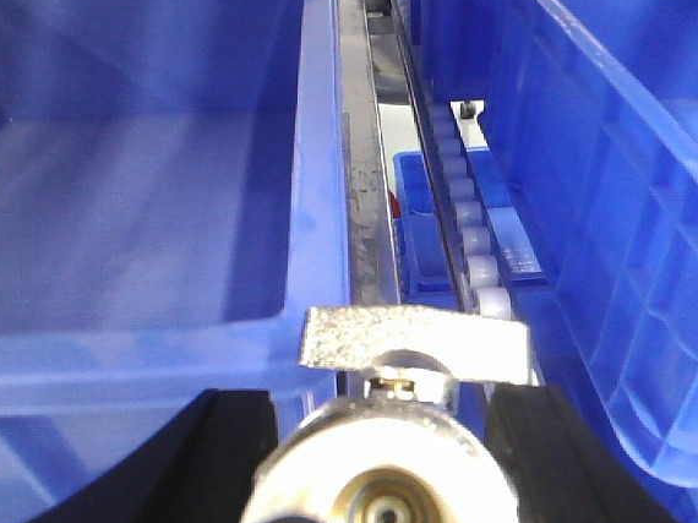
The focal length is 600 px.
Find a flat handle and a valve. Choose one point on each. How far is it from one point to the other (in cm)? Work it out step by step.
Flat handle: at (415, 344), depth ≈ 12.2 cm
Valve: at (385, 519), depth ≈ 8.8 cm
Offset in the image plane ≈ 2.1 cm
Depth offset = 12.2 - 8.8 = 3.4 cm
Straight-line distance = √(offset in the image plane² + depth offset²) = √(2.1² + 3.4²) = 4.0 cm
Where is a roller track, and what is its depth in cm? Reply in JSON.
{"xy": [464, 225], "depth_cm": 49.6}
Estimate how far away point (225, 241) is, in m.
0.460
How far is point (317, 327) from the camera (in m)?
0.122
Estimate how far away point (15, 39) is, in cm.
55.0
